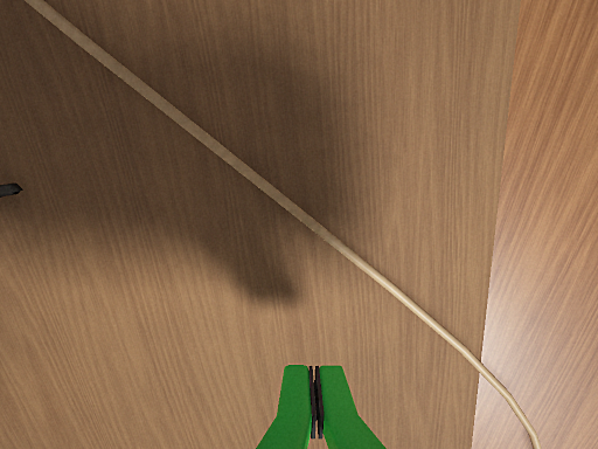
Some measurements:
Starting from the current fingertip position, how should the arm move in the gripper frame to reach the surface at x=192, y=172 (metres)? 0.043 meters left, 0.070 meters up and 0.024 meters forward
Starting from the current fingertip position, how should the arm move in the gripper frame to reach the surface at x=264, y=386 (metres)? 0.021 meters left, 0.029 meters down and 0.025 meters forward
Starting from the current fingertip position, how should the arm move in the gripper frame to reach the surface at x=503, y=121 (metres)? 0.067 meters right, 0.088 meters up and 0.025 meters forward
